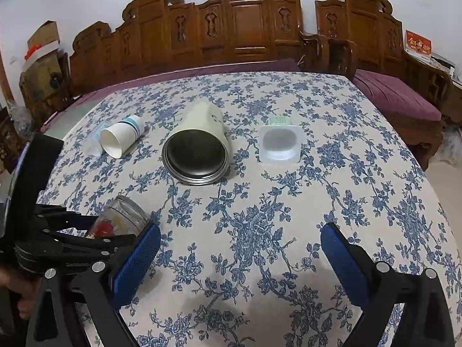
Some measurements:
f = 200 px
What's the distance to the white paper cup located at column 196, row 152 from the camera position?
293 millimetres
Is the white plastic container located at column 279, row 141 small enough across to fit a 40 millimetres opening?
No
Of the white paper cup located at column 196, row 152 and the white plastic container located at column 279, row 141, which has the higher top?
The white paper cup
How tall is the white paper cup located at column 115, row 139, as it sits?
63 millimetres
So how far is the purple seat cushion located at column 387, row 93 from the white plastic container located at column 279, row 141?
814 millimetres
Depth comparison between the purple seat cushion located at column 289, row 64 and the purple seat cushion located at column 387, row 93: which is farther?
The purple seat cushion located at column 289, row 64
